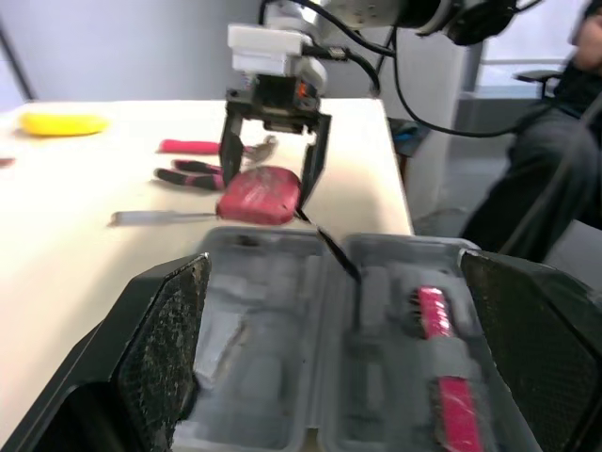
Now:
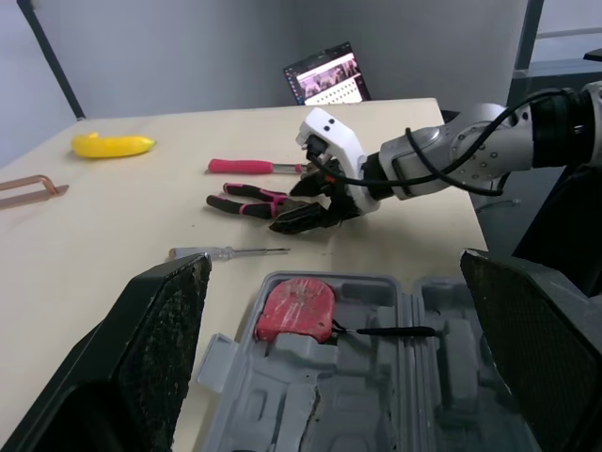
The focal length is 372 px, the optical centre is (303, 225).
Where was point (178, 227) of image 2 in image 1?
[125, 195]
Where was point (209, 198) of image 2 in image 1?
[157, 171]
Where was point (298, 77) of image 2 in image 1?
hidden
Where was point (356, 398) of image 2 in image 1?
[278, 327]
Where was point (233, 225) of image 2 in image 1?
[178, 194]
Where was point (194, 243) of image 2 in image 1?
[139, 208]
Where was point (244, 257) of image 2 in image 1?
[187, 220]
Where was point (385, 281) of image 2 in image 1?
[316, 236]
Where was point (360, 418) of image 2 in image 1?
[280, 342]
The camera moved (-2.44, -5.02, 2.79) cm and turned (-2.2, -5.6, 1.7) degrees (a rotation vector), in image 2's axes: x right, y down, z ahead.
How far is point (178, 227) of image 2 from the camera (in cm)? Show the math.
Match in image 1: (125, 195)
Lens distortion: small
Corrected for the turn = (125, 195) rotated by (2.2, 5.6, -1.7) degrees = (166, 187)
Shift in y = 187 - 227 = -40 px
Pixels from centre = 187 - 225 = -38 px
Depth = (focal length * move down - pixels from centre * move ahead) / shift = (372 * (-5.02) - (-38) * 2.79) / (-40) = (-1867.44 - (-106.02)) / (-40) = -1761.42 / (-40) = 44.0 cm
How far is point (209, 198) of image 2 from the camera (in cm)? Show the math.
Match in image 1: (157, 171)
Lens distortion: small
Corrected for the turn = (157, 171) rotated by (2.2, 5.6, -1.7) degrees = (195, 162)
Shift in y = 162 - 198 = -36 px
Pixels from centre = 162 - 225 = -63 px
Depth = (focal length * move down - pixels from centre * move ahead) / shift = (372 * (-5.02) - (-63) * 2.79) / (-36) = (-1867.44 - (-175.77)) / (-36) = -1691.67 / (-36) = 47.0 cm
